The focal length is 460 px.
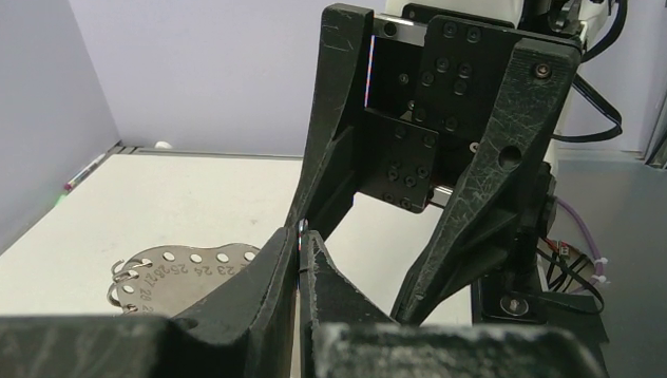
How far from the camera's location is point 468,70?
195mm

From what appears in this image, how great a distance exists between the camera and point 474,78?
0.195m

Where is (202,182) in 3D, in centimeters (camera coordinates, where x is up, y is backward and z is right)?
(1.2, -82.0, -23.9)

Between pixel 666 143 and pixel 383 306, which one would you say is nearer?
pixel 383 306

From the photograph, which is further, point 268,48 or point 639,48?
point 268,48

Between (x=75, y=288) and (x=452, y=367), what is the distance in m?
0.706

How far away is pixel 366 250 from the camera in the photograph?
0.642 meters

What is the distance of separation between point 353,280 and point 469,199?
436mm

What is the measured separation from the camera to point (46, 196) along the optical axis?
82.7 cm

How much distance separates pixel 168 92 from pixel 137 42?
0.359 ft

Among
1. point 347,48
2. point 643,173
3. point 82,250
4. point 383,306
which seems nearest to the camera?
point 347,48

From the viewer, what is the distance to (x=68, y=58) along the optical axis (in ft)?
2.796

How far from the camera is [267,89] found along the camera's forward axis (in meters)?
0.867

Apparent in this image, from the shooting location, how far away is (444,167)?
23.0 centimetres

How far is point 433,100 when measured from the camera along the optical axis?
8.19 inches

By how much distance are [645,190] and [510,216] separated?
2.088ft

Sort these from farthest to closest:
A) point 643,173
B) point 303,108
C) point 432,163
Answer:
point 303,108 → point 643,173 → point 432,163

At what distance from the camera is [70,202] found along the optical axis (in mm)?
802

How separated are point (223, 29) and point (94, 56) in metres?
0.303

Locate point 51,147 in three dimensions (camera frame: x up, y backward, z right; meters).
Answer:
(0.078, -0.830, -0.530)

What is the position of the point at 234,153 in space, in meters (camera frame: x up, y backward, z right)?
(0.075, -0.962, -0.210)

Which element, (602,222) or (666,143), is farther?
(666,143)
